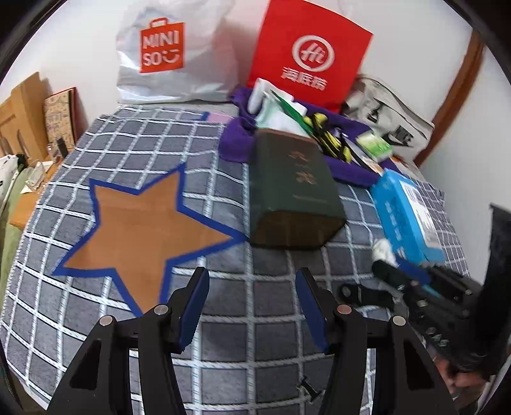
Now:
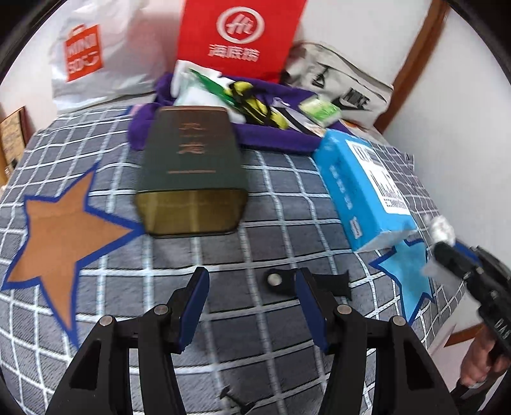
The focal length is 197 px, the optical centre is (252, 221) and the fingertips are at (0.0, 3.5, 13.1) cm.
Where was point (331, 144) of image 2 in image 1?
[389, 183]
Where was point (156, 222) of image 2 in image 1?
[265, 235]
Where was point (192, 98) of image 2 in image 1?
[282, 123]
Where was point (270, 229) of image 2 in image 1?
[343, 250]
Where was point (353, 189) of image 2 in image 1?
[404, 225]
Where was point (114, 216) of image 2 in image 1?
[214, 222]
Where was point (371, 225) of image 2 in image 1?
[415, 255]
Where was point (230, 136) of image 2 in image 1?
[328, 171]
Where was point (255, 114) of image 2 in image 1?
[331, 147]
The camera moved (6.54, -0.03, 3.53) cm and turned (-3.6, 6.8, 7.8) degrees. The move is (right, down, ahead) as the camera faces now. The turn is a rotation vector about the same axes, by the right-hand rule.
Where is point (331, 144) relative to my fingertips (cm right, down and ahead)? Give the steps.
In image 1: (389, 183)
Lens distortion: too large to triangulate
Depth by eye ≈ 22.5 cm
Right of the camera ≈ 10.2 cm
Down from the camera ≈ -10.0 cm
Offset = (right, down, depth) − fingertips = (10.2, -10.0, 22.5) − (0.0, 3.5, 13.1) = (10.2, -13.5, 9.4) cm
Between the fingers? no
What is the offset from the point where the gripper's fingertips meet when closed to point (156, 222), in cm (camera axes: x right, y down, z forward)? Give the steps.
In image 1: (265, 235)
Lens distortion: too large to triangulate
Depth by eye ≈ 13.8 cm
Right of the camera ≈ -7.4 cm
Down from the camera ≈ 0.1 cm
Offset = (right, down, depth) − fingertips = (-7.4, 0.1, 13.8) − (0.0, 3.5, 13.1) = (-7.4, -3.4, 0.7) cm
Between the fingers? no
